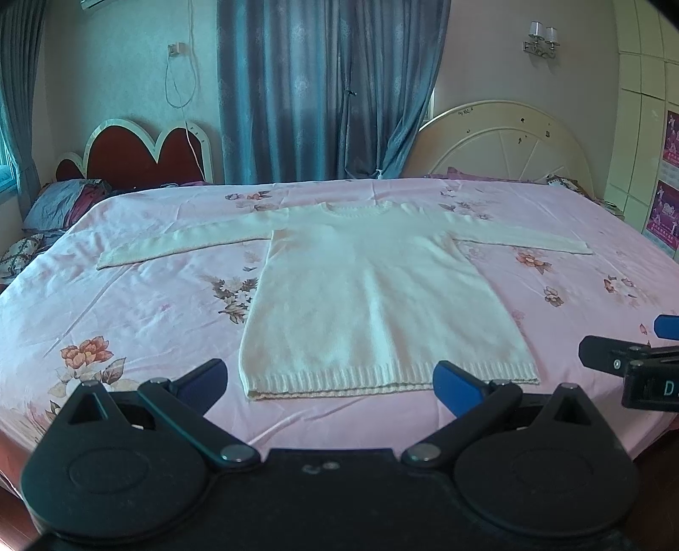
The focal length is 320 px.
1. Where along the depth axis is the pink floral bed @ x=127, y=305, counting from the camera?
41.9 centimetres.
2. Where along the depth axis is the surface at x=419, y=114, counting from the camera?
167.8 centimetres.
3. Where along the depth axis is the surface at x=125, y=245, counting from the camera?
59.1 centimetres.
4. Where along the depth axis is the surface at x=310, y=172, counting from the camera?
189.4 centimetres.
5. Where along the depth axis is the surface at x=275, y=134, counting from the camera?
172.9 centimetres.
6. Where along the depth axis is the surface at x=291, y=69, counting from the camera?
153.3 centimetres.
